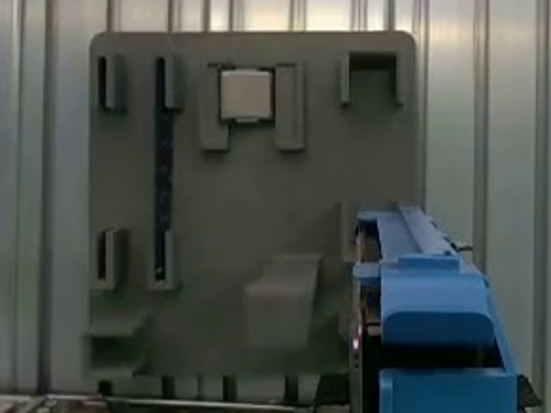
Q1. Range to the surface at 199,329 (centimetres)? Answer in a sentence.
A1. Seen from the camera, the surface at 199,329 lies at a depth of 49.6 centimetres.

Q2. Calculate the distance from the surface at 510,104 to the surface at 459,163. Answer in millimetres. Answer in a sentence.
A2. Taking depth into account, the surface at 510,104 and the surface at 459,163 are 51 millimetres apart.

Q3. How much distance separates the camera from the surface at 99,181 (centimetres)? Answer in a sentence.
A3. The distance from the camera to the surface at 99,181 is 49.4 centimetres.

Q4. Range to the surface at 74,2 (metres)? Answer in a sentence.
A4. Along the camera's viewing axis, the surface at 74,2 is 0.494 metres out.

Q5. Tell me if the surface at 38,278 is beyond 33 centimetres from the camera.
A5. Yep

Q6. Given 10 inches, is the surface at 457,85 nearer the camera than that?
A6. Nope

